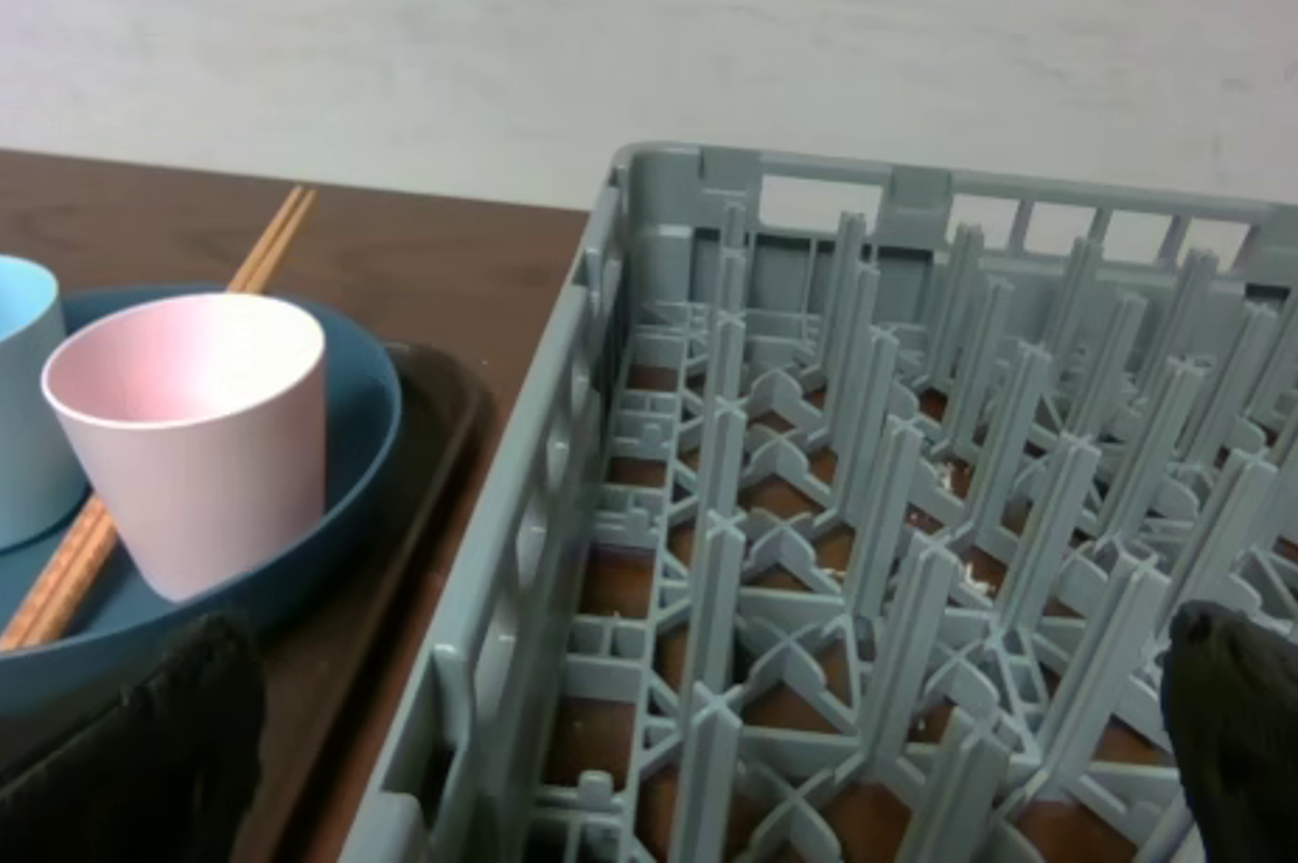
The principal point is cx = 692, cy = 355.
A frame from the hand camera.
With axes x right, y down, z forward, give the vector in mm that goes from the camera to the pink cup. (-170, 10, 304)
